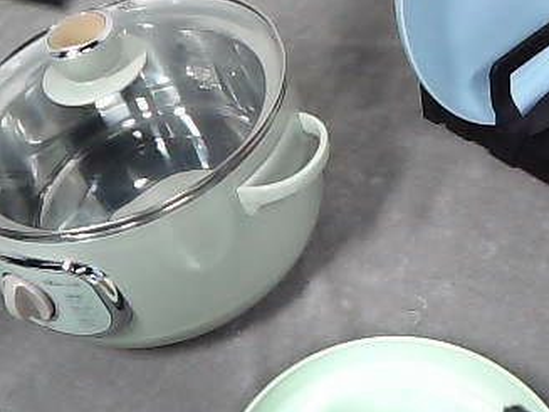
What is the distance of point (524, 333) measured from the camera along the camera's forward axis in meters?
0.479

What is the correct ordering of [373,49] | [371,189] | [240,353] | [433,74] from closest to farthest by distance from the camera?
[240,353] < [433,74] < [371,189] < [373,49]

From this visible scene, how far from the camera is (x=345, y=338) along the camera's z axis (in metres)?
0.504

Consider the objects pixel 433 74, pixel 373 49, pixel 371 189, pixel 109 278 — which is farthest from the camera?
pixel 373 49

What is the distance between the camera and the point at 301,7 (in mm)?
784

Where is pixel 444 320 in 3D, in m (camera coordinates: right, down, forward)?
(0.111, 0.075, 0.498)

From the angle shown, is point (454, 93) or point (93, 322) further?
point (454, 93)

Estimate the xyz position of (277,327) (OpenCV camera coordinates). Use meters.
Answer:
(0.002, 0.084, 0.523)

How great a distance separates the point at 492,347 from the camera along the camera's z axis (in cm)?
47.7

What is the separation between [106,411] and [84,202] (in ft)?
0.552

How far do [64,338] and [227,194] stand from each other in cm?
20.2

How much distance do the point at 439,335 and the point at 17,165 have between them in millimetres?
324

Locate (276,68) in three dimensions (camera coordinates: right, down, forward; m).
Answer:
(0.001, -0.088, 0.492)

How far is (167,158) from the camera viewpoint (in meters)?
0.608

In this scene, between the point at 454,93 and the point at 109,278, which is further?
the point at 454,93

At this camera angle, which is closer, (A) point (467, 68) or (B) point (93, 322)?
(B) point (93, 322)

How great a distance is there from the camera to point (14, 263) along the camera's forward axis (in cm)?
45.4

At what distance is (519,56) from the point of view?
0.547 metres

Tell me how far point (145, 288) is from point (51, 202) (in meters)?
0.163

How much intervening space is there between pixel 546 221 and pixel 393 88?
0.638 feet

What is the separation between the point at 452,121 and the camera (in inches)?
23.95

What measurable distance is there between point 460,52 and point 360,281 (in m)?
0.185

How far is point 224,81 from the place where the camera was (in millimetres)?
564
